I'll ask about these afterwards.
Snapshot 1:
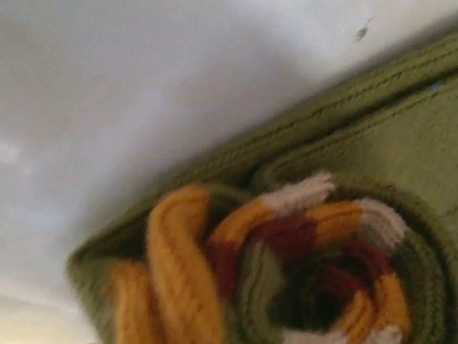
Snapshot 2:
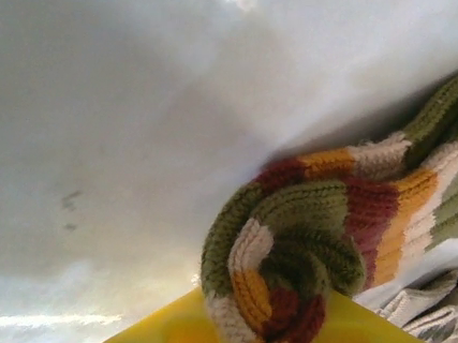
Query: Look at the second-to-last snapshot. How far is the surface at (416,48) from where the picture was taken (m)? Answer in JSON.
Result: {"estimate_m": 0.085}
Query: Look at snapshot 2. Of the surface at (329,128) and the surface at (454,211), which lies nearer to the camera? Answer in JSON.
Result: {"estimate": "surface at (329,128)"}
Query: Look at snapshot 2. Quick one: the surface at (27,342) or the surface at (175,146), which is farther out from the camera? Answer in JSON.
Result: {"estimate": "surface at (27,342)"}
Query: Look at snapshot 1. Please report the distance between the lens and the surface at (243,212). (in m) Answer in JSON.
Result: {"estimate_m": 0.073}
